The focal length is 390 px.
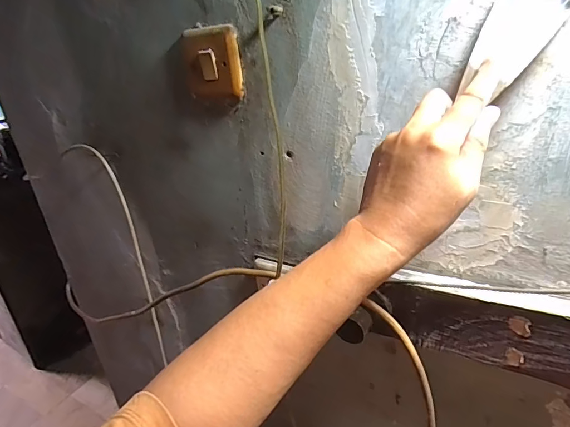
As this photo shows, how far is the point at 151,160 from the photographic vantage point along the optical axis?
2.112 feet

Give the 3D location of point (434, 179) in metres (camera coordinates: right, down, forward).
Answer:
(0.108, -0.024, 0.279)

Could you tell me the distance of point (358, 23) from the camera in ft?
1.187

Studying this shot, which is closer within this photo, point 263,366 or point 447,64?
point 263,366

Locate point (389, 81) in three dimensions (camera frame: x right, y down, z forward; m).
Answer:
(0.100, -0.126, 0.368)

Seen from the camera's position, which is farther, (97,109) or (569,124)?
(97,109)

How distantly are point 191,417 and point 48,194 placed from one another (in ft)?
2.516

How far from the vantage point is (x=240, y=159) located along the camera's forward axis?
0.509 meters

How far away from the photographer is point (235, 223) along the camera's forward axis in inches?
22.17

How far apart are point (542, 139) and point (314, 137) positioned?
21.5 centimetres

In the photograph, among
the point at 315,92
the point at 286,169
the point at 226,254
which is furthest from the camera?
the point at 226,254

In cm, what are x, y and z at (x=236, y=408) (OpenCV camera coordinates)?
(-3.5, 14.1, 27.9)

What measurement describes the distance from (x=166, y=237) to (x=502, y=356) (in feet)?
1.753

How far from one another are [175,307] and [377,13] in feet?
2.078

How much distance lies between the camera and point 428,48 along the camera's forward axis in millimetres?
338

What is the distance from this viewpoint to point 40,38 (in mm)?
629

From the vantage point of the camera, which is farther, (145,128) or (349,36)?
(145,128)

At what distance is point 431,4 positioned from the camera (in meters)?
0.325

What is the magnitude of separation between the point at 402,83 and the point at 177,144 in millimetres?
354

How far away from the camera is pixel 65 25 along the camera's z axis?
596 millimetres

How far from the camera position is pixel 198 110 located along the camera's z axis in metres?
0.510

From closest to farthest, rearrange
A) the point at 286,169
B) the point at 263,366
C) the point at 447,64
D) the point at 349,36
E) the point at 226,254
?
the point at 263,366
the point at 447,64
the point at 349,36
the point at 286,169
the point at 226,254

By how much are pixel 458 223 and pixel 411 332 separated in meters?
0.136
